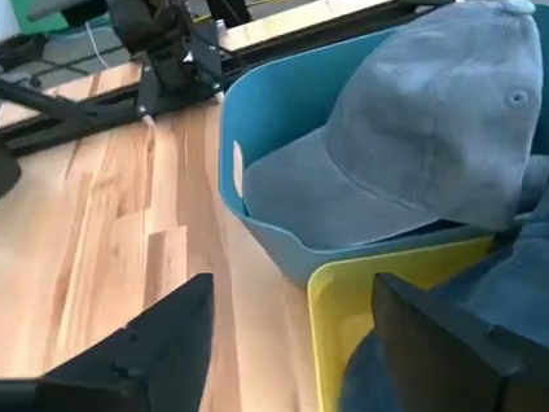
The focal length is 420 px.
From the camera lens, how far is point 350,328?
32.1cm

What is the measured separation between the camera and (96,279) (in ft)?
1.40

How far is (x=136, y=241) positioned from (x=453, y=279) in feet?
1.05

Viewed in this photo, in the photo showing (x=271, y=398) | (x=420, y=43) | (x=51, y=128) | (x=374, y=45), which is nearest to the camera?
(x=420, y=43)

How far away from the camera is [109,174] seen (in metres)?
0.54

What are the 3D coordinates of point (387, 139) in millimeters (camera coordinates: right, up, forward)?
(73, 43, 273)

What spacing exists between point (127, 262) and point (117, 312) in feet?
0.19

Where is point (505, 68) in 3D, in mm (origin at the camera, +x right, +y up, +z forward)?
(128, 77, 238)

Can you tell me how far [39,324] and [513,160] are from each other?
432 millimetres

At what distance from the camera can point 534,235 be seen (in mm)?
209

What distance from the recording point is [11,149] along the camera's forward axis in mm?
610

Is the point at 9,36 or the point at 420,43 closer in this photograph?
the point at 420,43

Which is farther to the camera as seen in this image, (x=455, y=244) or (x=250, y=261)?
(x=250, y=261)

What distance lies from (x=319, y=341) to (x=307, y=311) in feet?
0.27

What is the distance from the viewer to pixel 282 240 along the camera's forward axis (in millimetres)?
273

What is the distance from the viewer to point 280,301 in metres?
0.36

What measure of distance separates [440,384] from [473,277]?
0.20 metres

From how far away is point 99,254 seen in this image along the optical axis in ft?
1.48

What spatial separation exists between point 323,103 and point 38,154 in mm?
455

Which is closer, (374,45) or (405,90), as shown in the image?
(405,90)

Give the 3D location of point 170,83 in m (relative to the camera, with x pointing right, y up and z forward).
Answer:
(-0.146, 0.170, 0.582)

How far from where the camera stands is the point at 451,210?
0.902 ft

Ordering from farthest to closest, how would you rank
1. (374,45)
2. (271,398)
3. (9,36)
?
(9,36) → (374,45) → (271,398)
